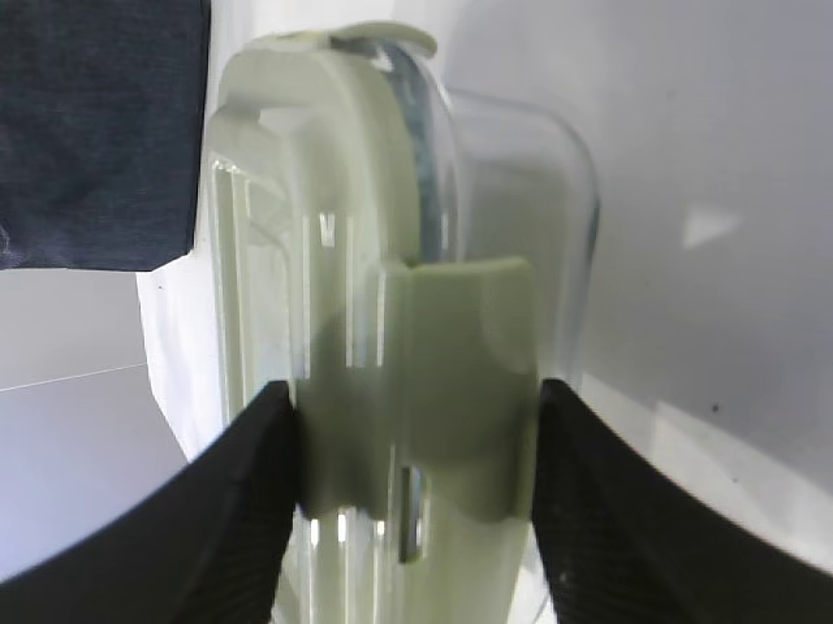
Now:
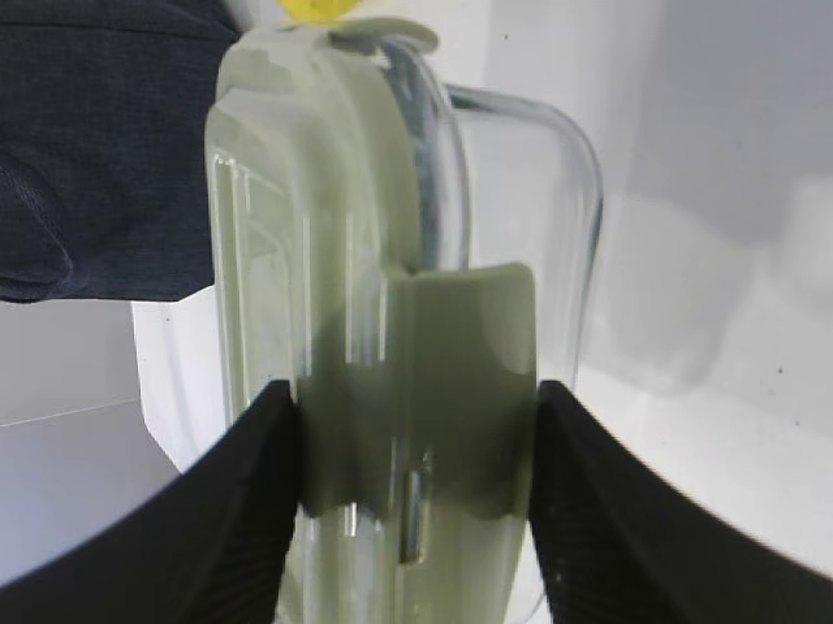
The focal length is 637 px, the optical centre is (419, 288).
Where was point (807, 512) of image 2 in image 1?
hidden
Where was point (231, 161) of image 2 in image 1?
moved
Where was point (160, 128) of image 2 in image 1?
[102, 84]
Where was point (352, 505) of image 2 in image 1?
moved
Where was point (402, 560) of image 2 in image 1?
moved
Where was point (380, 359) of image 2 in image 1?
moved
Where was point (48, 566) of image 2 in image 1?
on the gripper
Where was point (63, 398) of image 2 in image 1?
[89, 361]
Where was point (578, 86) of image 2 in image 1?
[490, 15]
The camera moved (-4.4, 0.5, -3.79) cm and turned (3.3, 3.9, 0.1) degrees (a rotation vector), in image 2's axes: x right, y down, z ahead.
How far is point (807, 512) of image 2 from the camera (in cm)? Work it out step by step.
Same point in image 1: hidden, so can't triangulate
Estimated depth ≈ 16.1 cm
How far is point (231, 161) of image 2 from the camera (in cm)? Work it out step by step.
Same point in image 1: it moved, so can't triangulate
Estimated depth ≈ 14.3 cm
